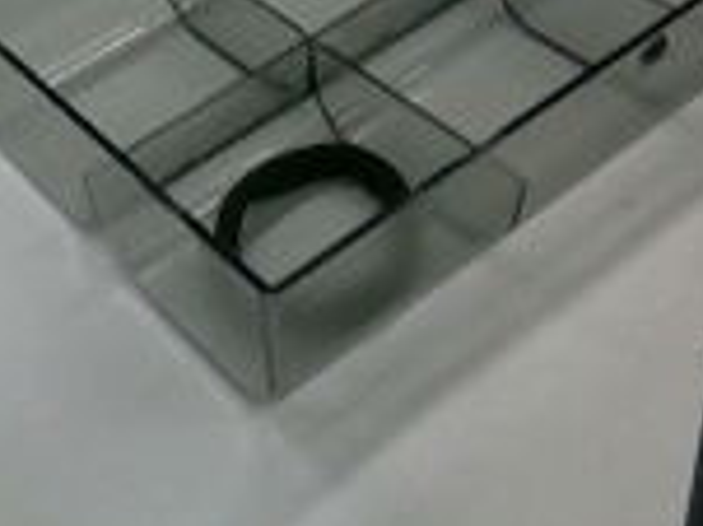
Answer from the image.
<question>Depth to the spot at (574, 472), please. Answer in inches. Reply in plain English.</question>
<answer>7.6 inches.</answer>
<question>Work out how far the spot at (528, 514) is from the spot at (179, 407). Answer in inches. Reply in plain English.</question>
<answer>Approximately 2.7 inches.</answer>
<question>At what distance from the camera does the spot at (174, 174) appear? Answer in inches. Reply in plain English.</question>
<answer>9.0 inches, roughly.</answer>
